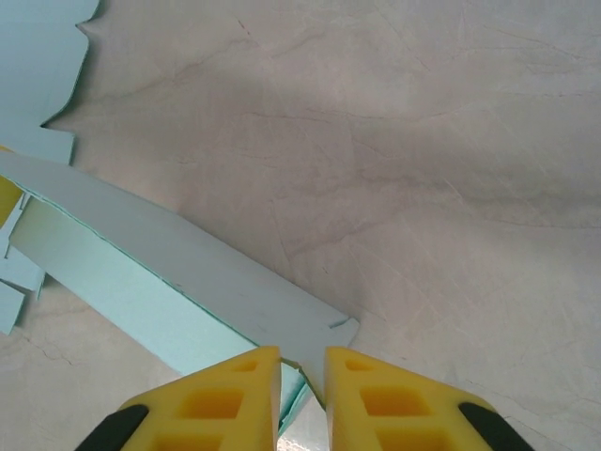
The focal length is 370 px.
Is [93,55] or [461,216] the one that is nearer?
[461,216]

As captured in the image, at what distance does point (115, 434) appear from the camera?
5.5 centimetres

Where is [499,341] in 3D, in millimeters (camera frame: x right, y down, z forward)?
(110, 62, 198)

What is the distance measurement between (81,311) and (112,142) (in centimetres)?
14.0

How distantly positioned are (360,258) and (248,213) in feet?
0.273

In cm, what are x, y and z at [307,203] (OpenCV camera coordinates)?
(0.8, -1.5, 24.4)

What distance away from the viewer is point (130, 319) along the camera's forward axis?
0.150m

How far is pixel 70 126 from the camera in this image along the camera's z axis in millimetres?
325

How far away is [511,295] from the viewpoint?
0.654ft

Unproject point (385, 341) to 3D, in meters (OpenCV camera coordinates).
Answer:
(0.053, 0.068, 0.217)

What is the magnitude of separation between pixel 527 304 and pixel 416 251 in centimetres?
6.3

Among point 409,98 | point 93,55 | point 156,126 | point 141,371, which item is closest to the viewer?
point 409,98

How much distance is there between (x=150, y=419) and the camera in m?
0.060

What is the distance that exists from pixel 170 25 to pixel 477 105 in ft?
0.816

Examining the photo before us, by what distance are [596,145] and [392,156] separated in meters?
0.107

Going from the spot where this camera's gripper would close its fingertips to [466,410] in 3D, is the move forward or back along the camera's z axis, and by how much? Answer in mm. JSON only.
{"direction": "back", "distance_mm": 32}

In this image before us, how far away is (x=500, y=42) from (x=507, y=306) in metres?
0.156

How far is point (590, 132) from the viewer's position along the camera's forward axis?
199mm

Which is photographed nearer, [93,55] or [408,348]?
[408,348]

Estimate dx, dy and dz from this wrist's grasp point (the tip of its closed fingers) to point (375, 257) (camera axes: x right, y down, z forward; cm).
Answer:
(4.7, -1.6, 13.3)

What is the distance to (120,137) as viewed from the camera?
0.304 metres

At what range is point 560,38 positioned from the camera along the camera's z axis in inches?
8.27

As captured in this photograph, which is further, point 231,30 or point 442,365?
point 231,30

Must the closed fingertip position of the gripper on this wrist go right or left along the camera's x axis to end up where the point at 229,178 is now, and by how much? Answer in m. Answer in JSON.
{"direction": "left", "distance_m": 0.049}

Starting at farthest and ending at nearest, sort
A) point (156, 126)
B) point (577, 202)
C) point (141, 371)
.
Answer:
1. point (156, 126)
2. point (141, 371)
3. point (577, 202)

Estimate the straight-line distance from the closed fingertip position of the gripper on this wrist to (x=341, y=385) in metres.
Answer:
0.025

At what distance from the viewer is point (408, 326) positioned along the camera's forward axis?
0.701ft
